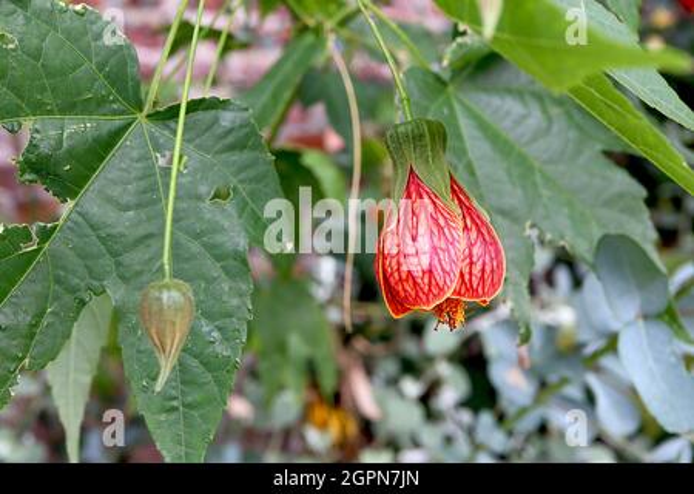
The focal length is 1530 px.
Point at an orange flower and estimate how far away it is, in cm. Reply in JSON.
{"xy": [434, 233], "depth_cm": 29.9}
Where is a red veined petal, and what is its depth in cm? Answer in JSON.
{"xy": [420, 249], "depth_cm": 29.6}
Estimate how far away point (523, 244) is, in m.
0.35
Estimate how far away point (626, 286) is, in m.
0.38
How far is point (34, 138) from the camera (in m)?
0.30
